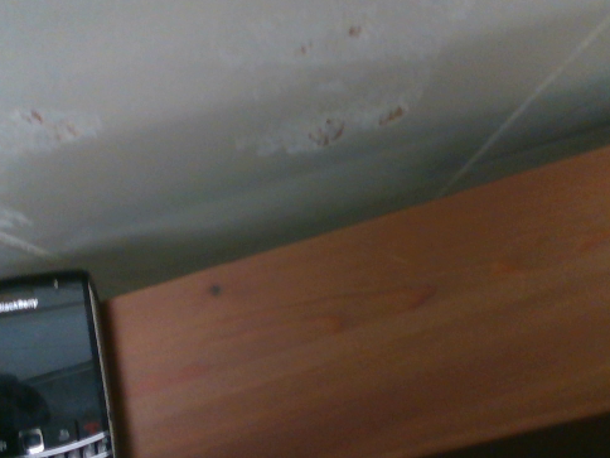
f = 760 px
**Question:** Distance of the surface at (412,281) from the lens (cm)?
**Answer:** Looks like 28.5 cm.

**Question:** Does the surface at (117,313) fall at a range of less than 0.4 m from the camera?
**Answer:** Yes.

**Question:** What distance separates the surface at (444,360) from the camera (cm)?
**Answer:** About 28.3 cm from the camera.

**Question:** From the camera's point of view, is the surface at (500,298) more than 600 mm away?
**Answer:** No.

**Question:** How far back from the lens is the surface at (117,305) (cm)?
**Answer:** Depth: 28.7 cm.

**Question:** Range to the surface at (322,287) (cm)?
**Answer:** Somewhere near 28.5 cm.

